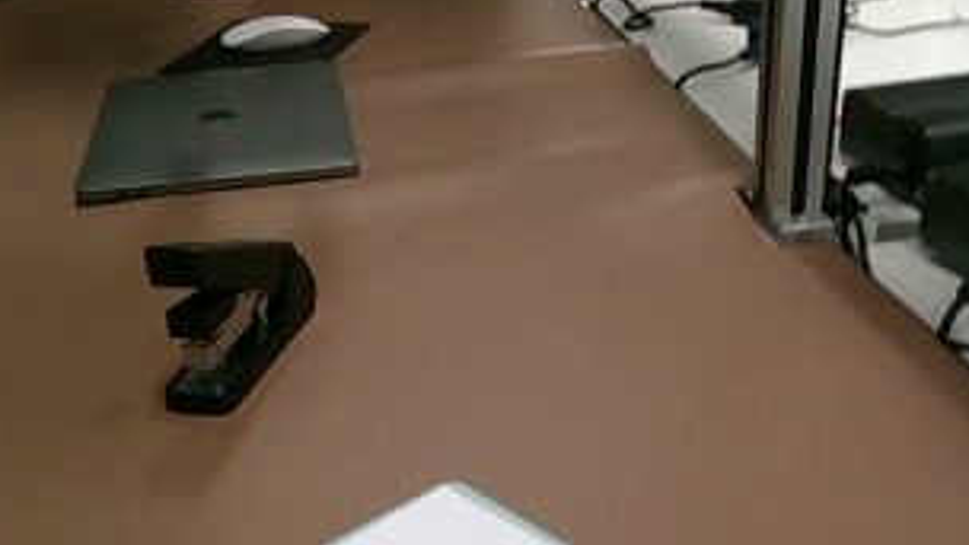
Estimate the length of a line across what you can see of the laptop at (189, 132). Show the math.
Actual size ≈ 21.3 cm
Edge pixels: (90, 143), (350, 115)
Size in the image = √((350 - 90)² + (143 - 115)²) = 262 px
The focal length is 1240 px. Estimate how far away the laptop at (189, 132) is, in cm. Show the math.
Depth = focal length × actual size / size in the image = 1240 × 21.3 / 262 = 100.8 cm
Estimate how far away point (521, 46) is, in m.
1.277
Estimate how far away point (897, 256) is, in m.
0.818
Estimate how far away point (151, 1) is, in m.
1.503
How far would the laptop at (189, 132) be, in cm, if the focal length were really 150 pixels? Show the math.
Depth = focal length × actual size / size in the image = 150 × 21.3 / 262 = 12.2 cm
